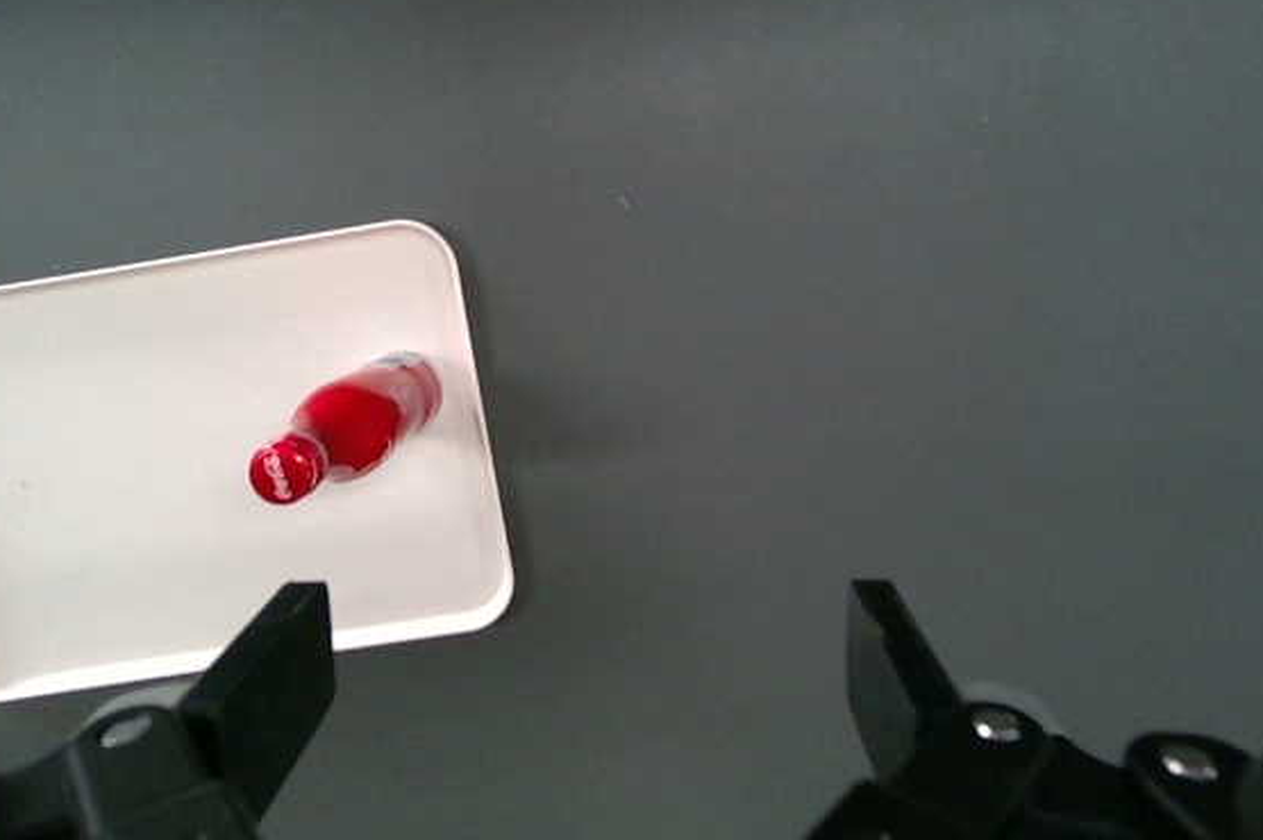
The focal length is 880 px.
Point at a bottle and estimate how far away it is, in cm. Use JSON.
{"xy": [348, 421], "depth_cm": 43.5}
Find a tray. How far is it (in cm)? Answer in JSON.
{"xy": [87, 414], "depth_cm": 56.4}
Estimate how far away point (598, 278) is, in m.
0.559
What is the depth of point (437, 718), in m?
0.578
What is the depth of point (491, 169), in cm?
55.4
